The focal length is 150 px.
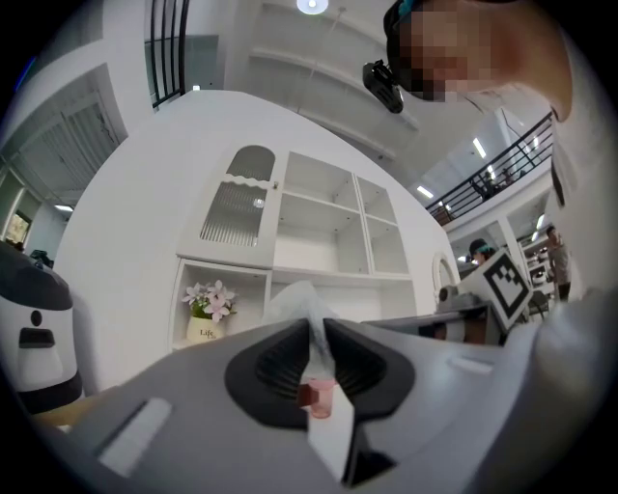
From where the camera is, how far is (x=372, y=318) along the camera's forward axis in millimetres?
766

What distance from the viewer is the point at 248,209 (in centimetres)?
48.0

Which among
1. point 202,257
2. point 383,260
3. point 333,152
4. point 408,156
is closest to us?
point 202,257

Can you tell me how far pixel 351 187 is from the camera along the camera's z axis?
807 millimetres

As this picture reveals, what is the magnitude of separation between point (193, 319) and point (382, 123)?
601.5 cm

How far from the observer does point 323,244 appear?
0.84 metres

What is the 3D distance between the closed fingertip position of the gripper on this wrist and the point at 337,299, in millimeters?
681

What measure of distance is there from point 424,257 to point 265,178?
5.058ft

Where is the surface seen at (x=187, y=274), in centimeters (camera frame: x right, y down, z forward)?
(-38.5, 8.7, 36.9)

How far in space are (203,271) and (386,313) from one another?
93.9 centimetres

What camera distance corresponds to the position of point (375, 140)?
4.18 meters

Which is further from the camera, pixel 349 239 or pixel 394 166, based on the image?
pixel 394 166

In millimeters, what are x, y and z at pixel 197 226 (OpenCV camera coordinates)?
(-362, -65, 391)

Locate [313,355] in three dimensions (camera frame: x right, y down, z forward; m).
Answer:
(0.002, 0.092, 0.106)

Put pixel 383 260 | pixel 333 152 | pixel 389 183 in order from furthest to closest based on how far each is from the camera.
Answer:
pixel 389 183, pixel 333 152, pixel 383 260

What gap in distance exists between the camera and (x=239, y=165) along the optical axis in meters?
0.54

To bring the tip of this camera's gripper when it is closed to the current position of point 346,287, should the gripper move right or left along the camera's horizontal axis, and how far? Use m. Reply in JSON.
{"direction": "right", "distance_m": 0.184}

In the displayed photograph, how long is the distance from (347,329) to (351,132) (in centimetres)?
568.1

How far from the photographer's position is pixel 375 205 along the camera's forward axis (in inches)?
39.37

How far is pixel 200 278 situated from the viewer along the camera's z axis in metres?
0.43

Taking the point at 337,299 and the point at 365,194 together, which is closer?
the point at 337,299

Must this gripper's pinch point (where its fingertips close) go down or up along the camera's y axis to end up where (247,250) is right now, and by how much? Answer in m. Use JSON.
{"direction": "up", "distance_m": 0.042}

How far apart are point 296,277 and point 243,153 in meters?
0.60

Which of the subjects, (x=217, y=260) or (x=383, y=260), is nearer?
(x=217, y=260)

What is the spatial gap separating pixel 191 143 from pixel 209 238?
983 mm

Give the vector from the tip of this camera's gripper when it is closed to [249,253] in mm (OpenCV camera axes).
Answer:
(-196, -33, 313)

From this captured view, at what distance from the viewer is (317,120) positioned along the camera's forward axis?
3.67 metres
